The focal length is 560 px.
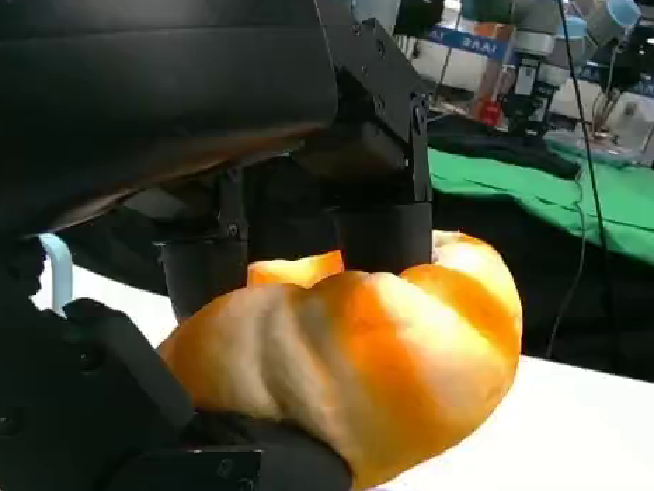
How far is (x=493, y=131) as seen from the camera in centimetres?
104.8

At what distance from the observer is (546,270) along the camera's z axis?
672 millimetres

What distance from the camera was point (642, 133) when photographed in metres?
3.681

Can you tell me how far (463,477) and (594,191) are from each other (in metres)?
0.568

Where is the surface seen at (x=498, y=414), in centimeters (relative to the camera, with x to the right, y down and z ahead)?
(12.2, 12.0, 38.2)

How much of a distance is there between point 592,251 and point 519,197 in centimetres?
11.0

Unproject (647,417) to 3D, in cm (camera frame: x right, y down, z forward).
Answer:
(25.2, 13.5, 41.6)

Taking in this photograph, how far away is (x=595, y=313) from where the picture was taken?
0.671 m

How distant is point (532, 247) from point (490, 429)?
360 mm

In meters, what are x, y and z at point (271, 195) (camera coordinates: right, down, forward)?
(-0.065, -0.059, 0.661)

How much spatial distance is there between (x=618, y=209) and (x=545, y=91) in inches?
15.28

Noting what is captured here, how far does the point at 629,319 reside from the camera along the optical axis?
0.665m

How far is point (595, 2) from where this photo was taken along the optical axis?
1086 mm

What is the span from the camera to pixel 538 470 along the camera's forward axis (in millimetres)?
329

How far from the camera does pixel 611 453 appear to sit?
1.180 ft

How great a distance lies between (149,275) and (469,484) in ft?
1.082

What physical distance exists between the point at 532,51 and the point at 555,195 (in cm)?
38.0

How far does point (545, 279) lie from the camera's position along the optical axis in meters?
0.674
